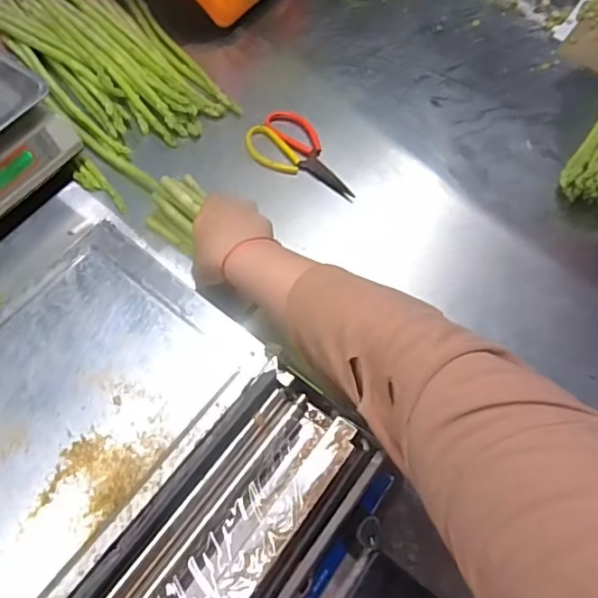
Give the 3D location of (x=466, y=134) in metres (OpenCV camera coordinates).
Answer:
(0.221, -0.218, 0.670)

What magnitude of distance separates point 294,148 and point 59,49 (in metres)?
0.342

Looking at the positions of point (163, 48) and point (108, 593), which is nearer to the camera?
point (108, 593)

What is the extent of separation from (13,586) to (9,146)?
41.2 centimetres

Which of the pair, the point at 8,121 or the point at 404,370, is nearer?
the point at 404,370

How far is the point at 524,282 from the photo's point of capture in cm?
58.1

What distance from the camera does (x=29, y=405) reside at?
34.9 cm

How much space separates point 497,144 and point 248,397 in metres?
0.502

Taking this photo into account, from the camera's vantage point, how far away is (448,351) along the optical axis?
30.5cm

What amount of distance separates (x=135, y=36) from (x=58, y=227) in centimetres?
30.1

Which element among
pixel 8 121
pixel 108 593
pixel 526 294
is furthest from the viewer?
pixel 526 294

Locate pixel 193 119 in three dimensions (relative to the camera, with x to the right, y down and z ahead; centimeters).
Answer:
(-13.3, -23.0, 65.3)

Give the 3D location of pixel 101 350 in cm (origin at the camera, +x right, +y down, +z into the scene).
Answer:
(-13.4, 3.4, 36.5)

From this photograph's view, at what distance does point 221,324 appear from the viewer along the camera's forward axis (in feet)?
1.235

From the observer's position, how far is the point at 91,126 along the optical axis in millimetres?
634

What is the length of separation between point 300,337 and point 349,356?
55mm

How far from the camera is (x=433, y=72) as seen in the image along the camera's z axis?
2.329ft

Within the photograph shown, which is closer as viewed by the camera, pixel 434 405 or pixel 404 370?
pixel 434 405

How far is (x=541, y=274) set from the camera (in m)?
0.585

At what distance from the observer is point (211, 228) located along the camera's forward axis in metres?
0.501

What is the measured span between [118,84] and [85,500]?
0.518 meters

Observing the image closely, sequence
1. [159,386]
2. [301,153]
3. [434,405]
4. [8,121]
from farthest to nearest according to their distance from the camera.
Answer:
[301,153] → [8,121] → [159,386] → [434,405]

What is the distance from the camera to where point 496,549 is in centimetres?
21.9
